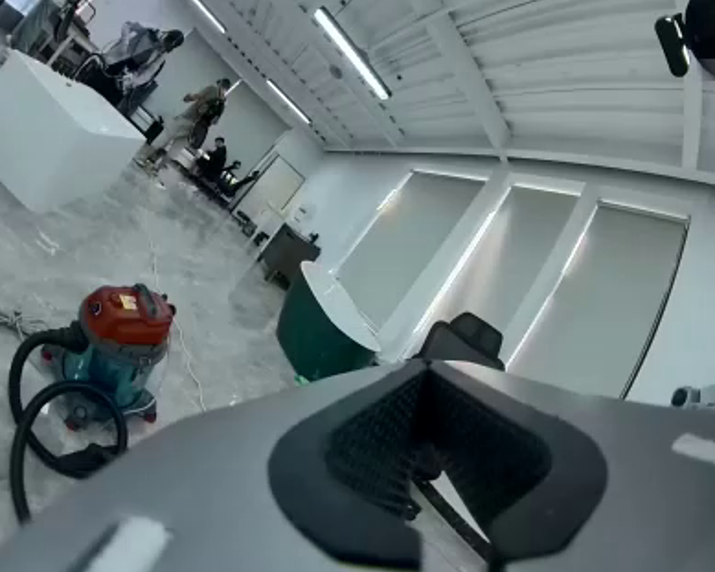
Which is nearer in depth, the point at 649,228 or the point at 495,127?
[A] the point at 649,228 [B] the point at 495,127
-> A
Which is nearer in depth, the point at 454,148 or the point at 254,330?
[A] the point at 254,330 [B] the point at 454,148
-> A
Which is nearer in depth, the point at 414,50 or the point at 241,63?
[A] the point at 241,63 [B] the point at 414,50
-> B
